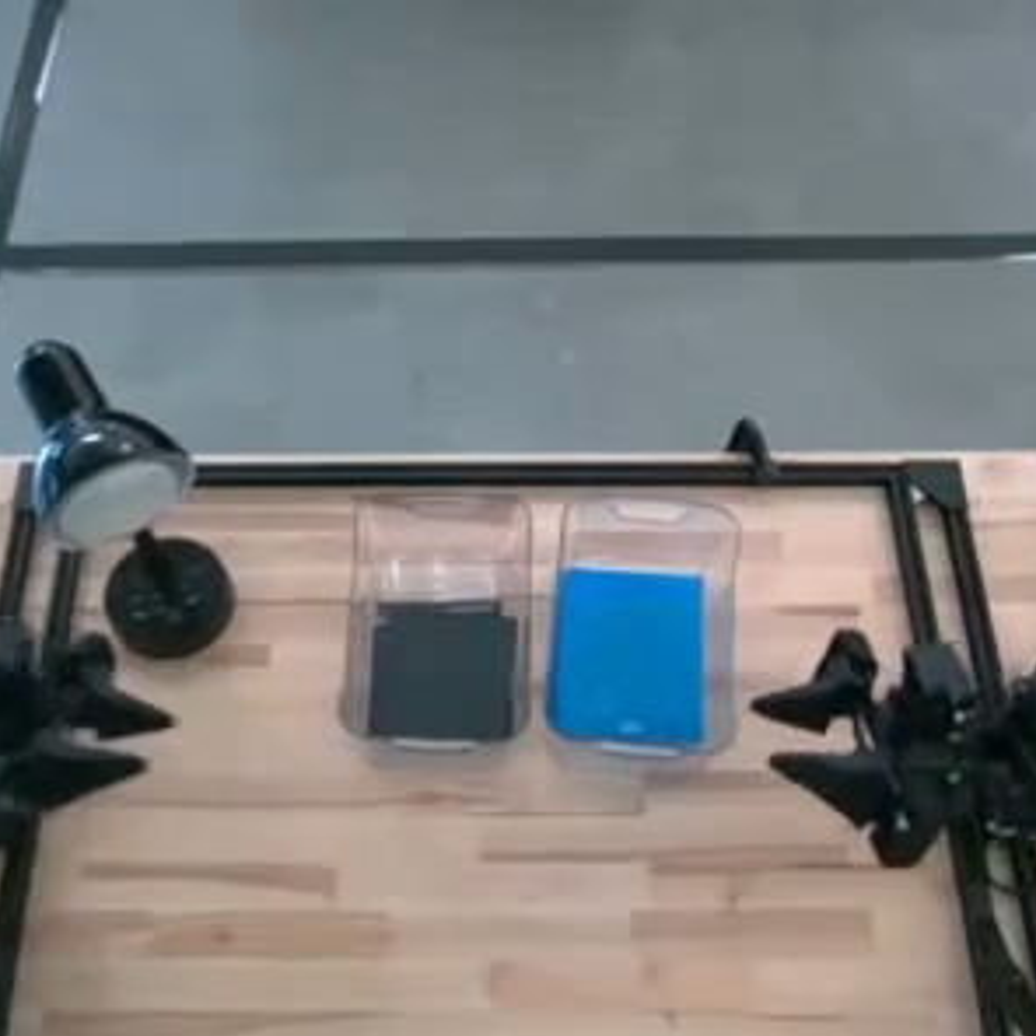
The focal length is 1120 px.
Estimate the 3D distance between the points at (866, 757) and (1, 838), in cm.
57.6
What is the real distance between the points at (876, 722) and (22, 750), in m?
0.593
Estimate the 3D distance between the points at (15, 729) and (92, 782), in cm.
6.5
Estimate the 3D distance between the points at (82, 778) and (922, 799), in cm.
56.1
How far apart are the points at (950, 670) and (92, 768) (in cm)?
58.1
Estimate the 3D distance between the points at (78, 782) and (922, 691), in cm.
57.5
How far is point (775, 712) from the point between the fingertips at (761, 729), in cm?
3.3
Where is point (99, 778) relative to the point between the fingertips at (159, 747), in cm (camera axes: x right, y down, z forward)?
-3.5, 1.9, -2.2
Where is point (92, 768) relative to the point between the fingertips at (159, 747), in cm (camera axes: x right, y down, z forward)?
-3.8, 1.2, -2.8
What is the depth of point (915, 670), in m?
0.747
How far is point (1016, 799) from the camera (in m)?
0.902
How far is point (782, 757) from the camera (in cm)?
76.1
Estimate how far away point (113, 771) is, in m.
0.769
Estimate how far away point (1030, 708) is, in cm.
73.4
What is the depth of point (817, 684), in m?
0.815
